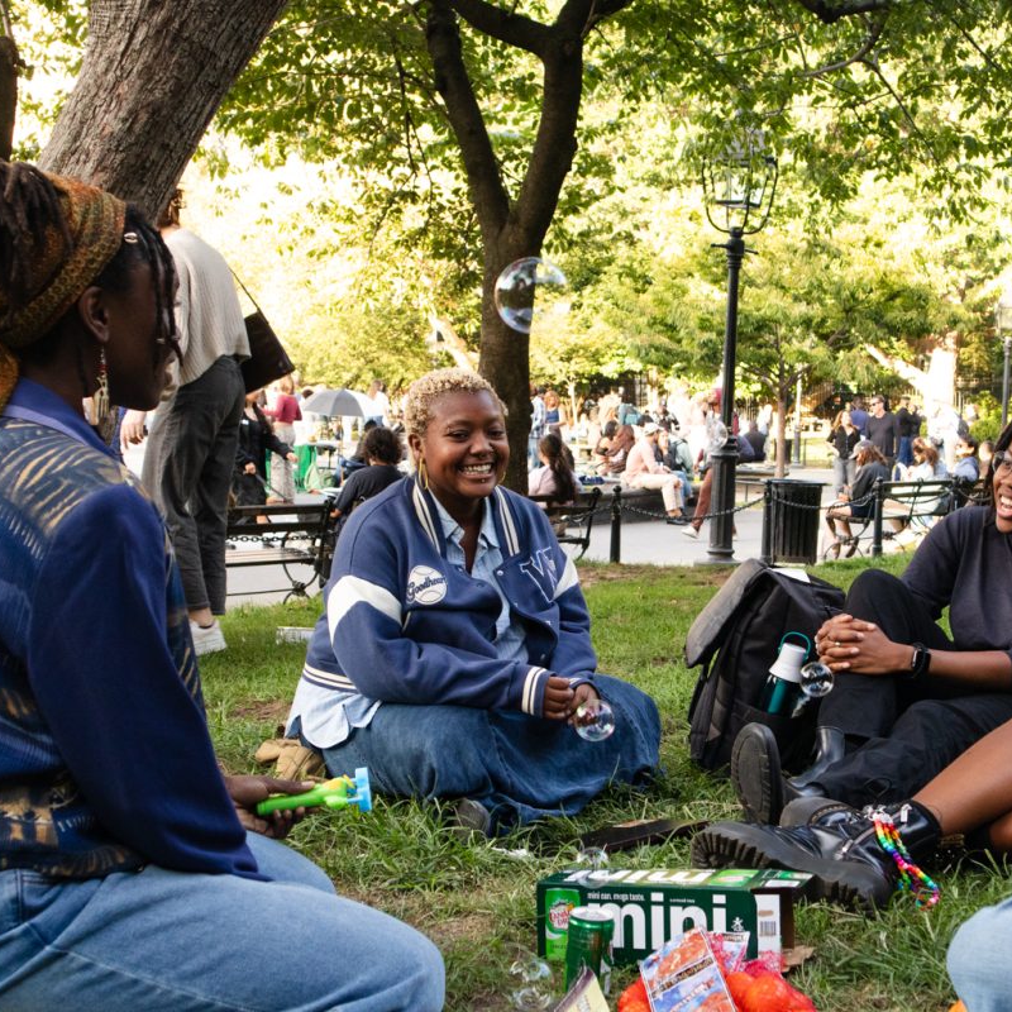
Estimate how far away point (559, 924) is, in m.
3.223
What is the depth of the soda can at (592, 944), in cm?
305.3
